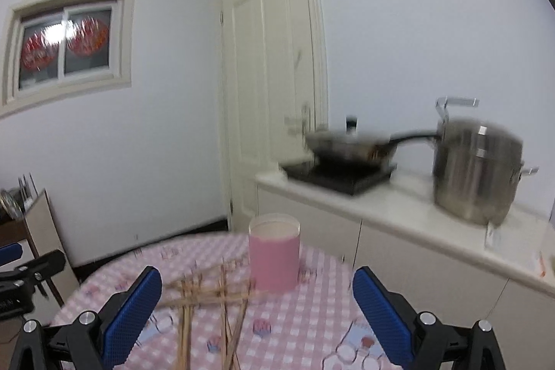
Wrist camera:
Planning a pinch grasp: is the cup at (271, 231) narrower than the 3 centimetres finger gap?
no
Need to know how long the cup at (271, 231) is before moving on. [centimeters] A rough figure will do. Digits only.
13
